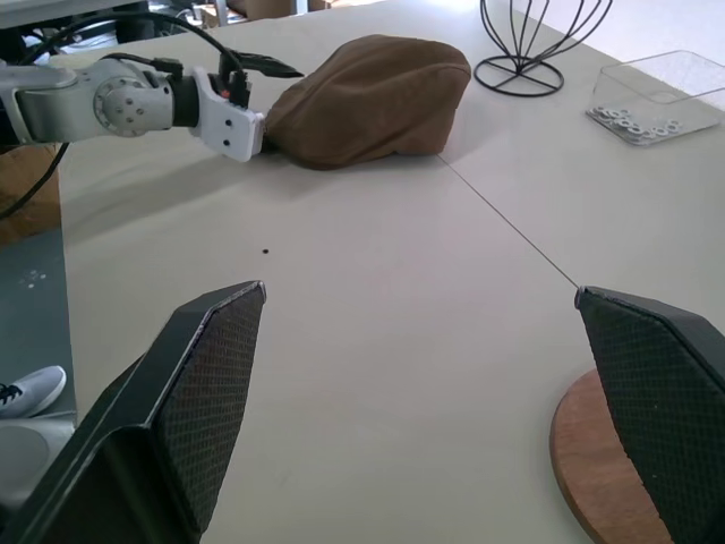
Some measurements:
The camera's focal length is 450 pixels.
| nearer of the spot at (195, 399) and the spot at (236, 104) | The spot at (195, 399). |
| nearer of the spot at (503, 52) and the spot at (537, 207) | The spot at (537, 207). |
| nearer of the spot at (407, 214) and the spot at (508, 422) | The spot at (508, 422). |
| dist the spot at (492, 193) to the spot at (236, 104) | 26.3 centimeters. |
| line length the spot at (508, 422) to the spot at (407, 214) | 21.4 centimeters. |
